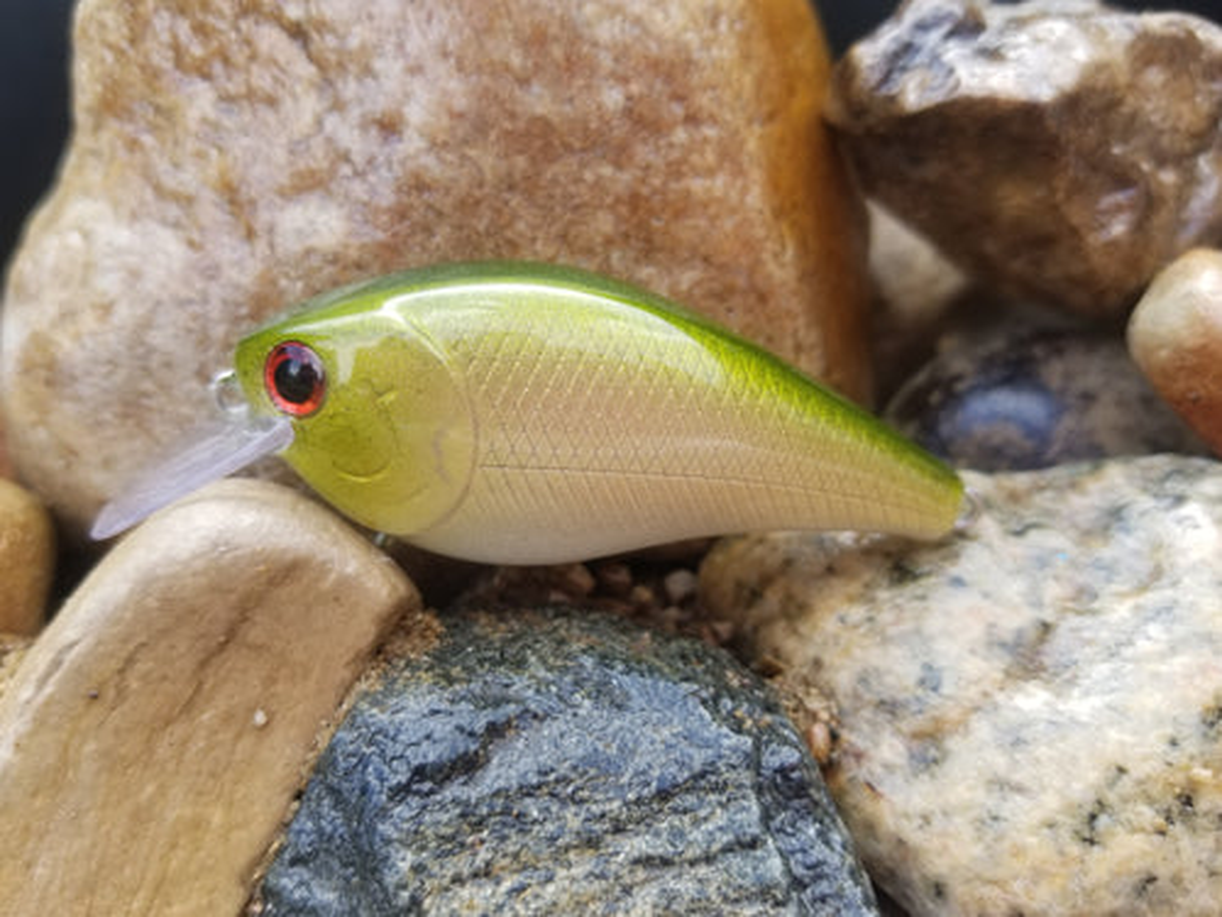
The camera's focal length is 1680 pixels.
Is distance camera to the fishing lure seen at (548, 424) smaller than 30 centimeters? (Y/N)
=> Y
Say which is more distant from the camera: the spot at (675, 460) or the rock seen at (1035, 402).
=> The rock seen at (1035, 402)
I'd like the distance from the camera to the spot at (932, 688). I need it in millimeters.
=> 147 millimeters
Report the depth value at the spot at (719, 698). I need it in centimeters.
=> 14.4 centimeters
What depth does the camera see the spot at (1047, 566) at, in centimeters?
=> 15.5 centimeters
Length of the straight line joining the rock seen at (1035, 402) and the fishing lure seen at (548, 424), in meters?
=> 0.062 meters
